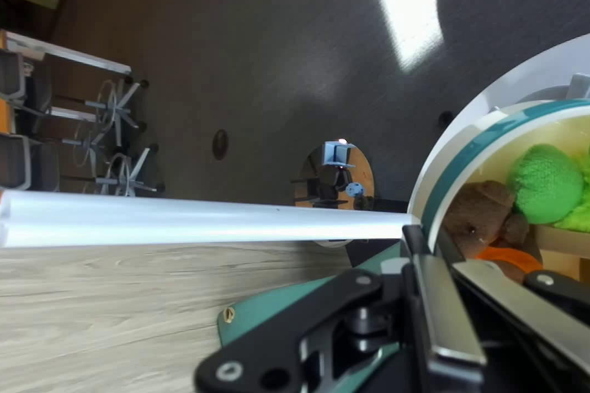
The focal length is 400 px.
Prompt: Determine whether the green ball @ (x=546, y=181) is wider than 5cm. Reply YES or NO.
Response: NO

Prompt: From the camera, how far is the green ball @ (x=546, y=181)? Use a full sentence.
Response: The green ball @ (x=546, y=181) is at a depth of 17.2cm.

